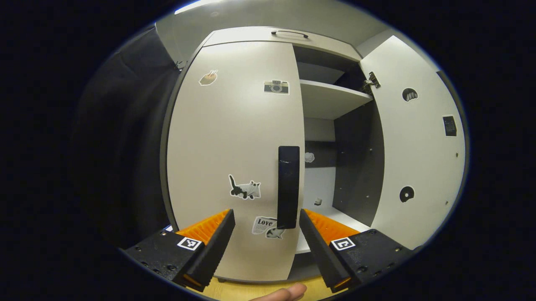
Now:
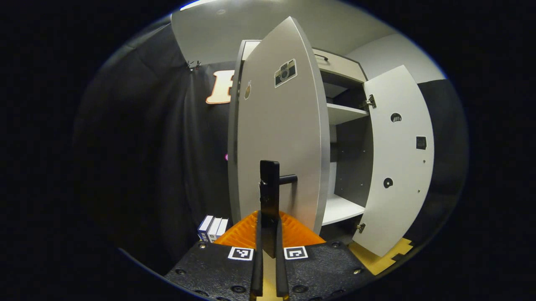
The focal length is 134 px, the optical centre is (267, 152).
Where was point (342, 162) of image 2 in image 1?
[342, 167]
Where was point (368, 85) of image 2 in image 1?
[364, 62]
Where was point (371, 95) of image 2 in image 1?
[371, 73]
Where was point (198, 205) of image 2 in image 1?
hidden
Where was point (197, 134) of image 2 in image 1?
hidden
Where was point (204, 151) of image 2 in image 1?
hidden
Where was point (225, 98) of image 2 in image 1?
hidden
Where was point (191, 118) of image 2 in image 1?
hidden
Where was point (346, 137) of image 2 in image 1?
[346, 133]
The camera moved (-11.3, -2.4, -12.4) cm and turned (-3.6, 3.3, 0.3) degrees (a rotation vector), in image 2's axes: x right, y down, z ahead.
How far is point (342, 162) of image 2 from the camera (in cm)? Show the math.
Match in image 1: (342, 167)
Lens distortion: too large to triangulate
Estimated depth ≈ 60.8 cm
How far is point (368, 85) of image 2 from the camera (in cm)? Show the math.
Match in image 1: (364, 62)
Lens distortion: too large to triangulate
Estimated depth ≈ 34.2 cm
